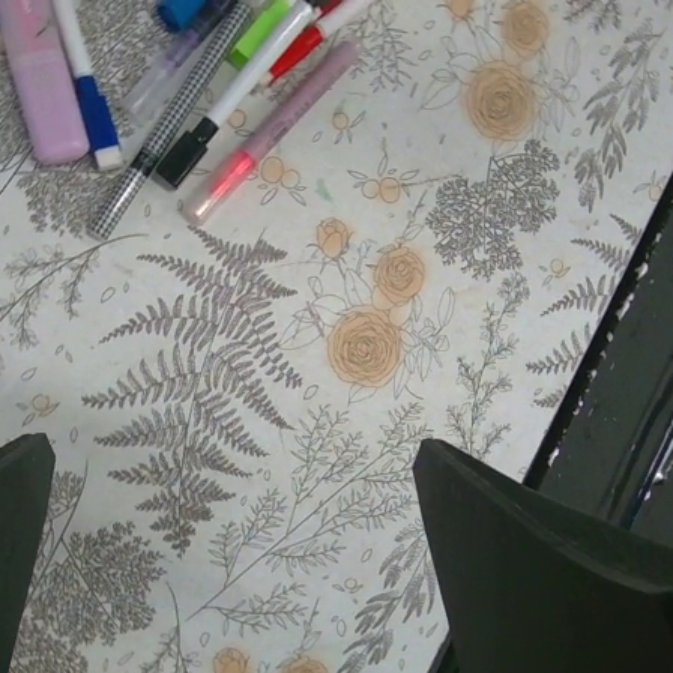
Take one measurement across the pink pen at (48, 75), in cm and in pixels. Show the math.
True size ≈ 2.4 cm
Endpoints: (16, 85), (69, 70)
Apparent size = √((69 − 16)² + (85 − 70)²) = 55 px
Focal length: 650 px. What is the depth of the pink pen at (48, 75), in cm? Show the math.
Distance = focal length × true size ÷ apparent size = 650 × 2.4 ÷ 55 = 28.4 cm
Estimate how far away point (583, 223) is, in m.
0.345
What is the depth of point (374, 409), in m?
0.329
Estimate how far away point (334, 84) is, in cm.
31.8
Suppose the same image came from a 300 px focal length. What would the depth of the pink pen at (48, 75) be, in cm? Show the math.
Distance = focal length × true size ÷ apparent size = 300 × 2.4 ÷ 55 = 13.1 cm
